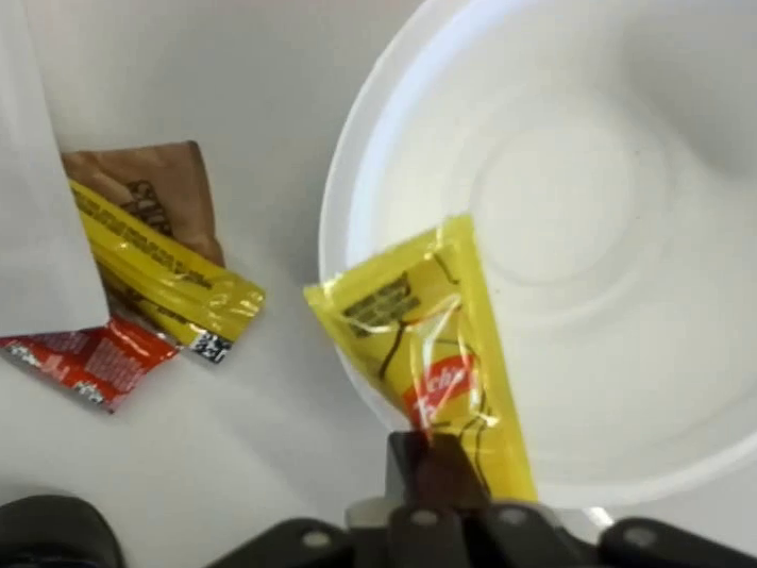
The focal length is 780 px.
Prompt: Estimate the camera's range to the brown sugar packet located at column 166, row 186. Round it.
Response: It's roughly 9 inches from the lens.

